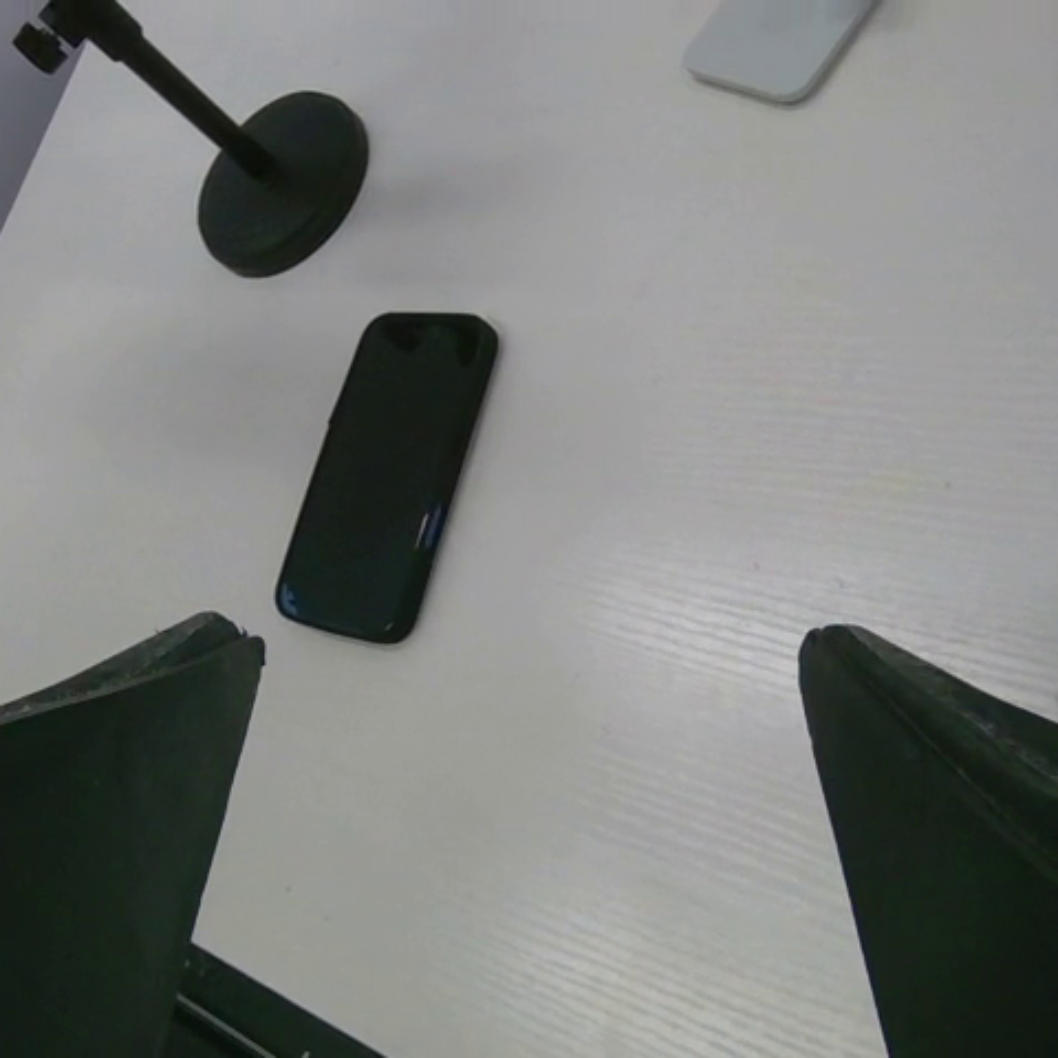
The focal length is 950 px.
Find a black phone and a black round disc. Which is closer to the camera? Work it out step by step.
Black phone: pixel (375, 505), depth ≈ 41.8 cm
Black round disc: pixel (265, 219), depth ≈ 51.2 cm
Depths: 41.8 < 51.2
Closer: black phone
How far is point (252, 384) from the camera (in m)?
0.499
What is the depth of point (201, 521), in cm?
48.5
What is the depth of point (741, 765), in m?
0.321
